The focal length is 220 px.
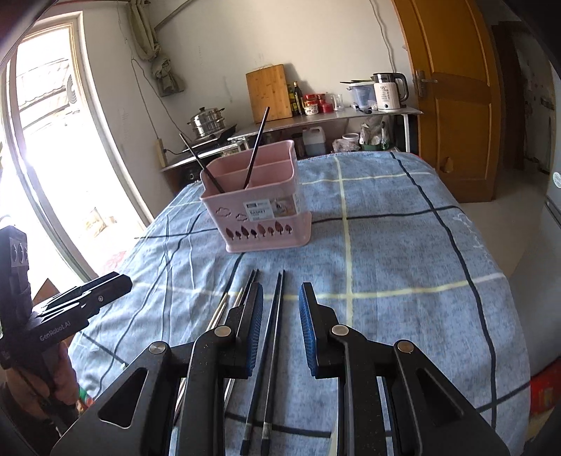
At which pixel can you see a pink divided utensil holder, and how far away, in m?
(259, 218), 0.316 m

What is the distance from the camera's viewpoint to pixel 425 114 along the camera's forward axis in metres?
0.962

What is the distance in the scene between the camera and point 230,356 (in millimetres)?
68

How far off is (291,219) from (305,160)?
1.211ft

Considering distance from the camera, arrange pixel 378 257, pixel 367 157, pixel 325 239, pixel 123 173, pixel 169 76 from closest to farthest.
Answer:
pixel 378 257, pixel 325 239, pixel 367 157, pixel 123 173, pixel 169 76

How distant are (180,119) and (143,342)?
6.377ft

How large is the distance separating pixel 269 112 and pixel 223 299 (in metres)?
1.558

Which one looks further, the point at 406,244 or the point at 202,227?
the point at 202,227

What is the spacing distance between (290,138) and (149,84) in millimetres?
1287

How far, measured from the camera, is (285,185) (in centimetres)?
27.6

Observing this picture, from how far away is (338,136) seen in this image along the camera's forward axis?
1.506 meters

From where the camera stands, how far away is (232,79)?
1.378m

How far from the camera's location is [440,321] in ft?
0.559

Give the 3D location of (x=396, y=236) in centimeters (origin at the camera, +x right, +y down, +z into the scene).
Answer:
(17.2, 0.1, 28.4)

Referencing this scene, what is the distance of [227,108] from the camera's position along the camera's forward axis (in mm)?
1546

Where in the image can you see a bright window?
[53,158]

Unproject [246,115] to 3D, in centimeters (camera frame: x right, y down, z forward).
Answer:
(-26.8, -98.7, 156.8)

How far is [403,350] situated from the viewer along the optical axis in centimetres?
6.1

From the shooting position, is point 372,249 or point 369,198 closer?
point 372,249

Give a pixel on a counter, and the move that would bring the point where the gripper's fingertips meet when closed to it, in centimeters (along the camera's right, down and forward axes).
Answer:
(350, 114), offset (42.1, -75.0, 95.5)
